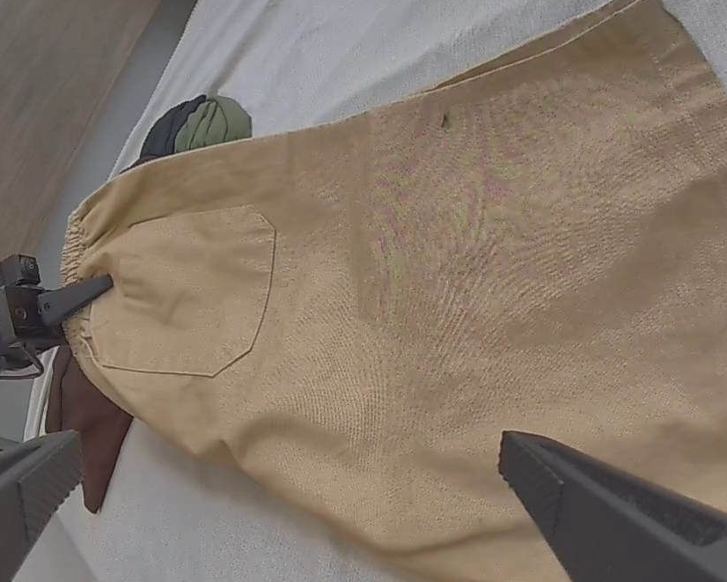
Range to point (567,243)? 20.1 cm.
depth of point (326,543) 23.1 cm.
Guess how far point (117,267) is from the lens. 31.7 cm.
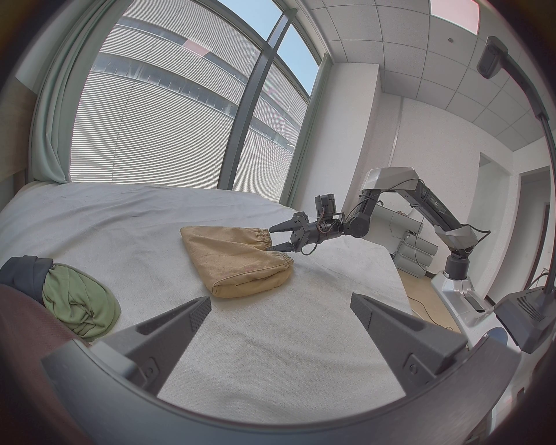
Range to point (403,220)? 186.8 cm.
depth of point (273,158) 184.6 cm.
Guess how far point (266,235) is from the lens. 44.6 cm.
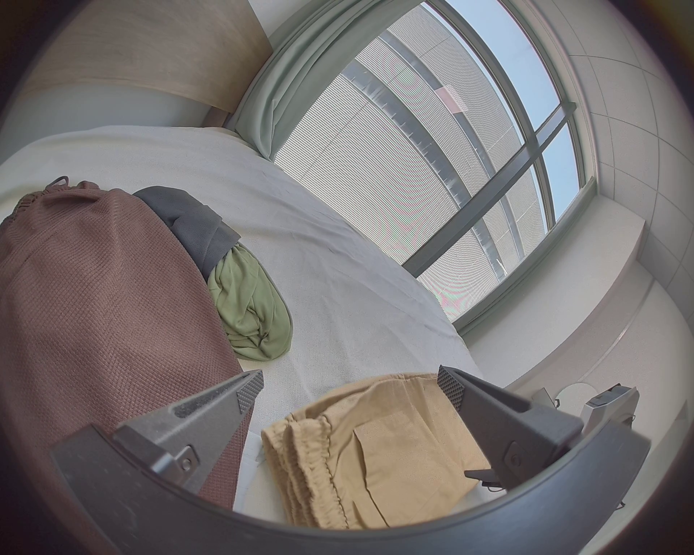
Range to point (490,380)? 144.8 cm.
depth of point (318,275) 39.4 cm.
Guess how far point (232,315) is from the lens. 16.7 cm.
